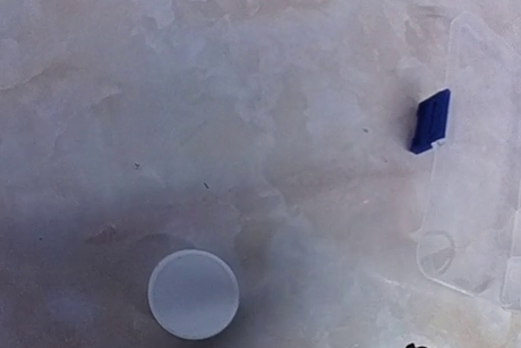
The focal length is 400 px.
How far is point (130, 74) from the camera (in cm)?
14.0
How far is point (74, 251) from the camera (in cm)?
12.2
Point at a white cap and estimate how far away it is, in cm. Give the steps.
Location: (194, 294)
Edge pixels: (148, 294), (238, 294)
Apparent size = 238 - 148 = 90 px
Real size ≈ 2.8 cm
Depth = focal length × real size / apparent size = 400 × 2.8 / 90 = 12.4 cm
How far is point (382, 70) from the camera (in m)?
0.17
